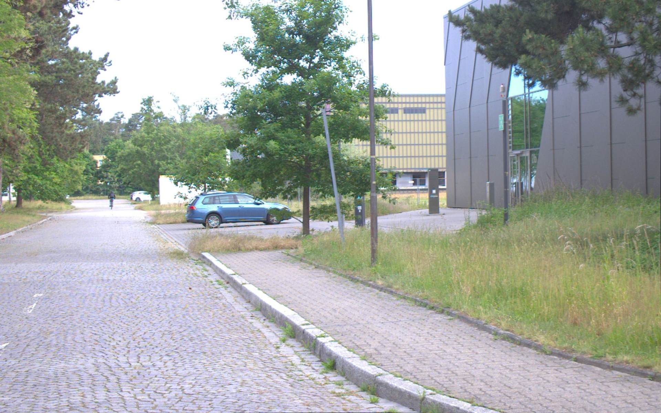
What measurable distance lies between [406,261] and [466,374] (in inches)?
332

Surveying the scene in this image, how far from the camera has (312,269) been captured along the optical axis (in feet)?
69.8

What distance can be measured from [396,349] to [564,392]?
251 centimetres

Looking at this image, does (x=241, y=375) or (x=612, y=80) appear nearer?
(x=241, y=375)

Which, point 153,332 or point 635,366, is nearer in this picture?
point 635,366

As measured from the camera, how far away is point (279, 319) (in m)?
15.1

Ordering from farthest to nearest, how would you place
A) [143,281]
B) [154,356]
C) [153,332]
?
[143,281]
[153,332]
[154,356]

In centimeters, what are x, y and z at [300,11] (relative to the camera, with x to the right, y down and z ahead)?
(-68, -469, 2919)

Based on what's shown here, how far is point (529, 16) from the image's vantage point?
2053cm

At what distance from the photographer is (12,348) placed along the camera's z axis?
11.6m

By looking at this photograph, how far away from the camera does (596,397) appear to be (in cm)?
848

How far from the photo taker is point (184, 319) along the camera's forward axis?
14.4 m

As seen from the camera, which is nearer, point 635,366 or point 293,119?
point 635,366

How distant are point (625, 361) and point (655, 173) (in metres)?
30.2

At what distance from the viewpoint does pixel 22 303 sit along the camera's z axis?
1648 cm

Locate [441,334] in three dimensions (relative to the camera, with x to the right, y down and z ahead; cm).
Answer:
(112, 130, 1168)

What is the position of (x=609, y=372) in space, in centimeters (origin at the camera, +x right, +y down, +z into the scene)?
(220, 132, 924)

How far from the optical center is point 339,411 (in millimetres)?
8725

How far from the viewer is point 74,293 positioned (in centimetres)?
1819

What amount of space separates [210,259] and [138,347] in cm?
1564

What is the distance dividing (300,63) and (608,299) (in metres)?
20.1

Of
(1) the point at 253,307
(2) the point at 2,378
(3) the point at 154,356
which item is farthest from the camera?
(1) the point at 253,307

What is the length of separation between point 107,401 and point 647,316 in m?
4.48
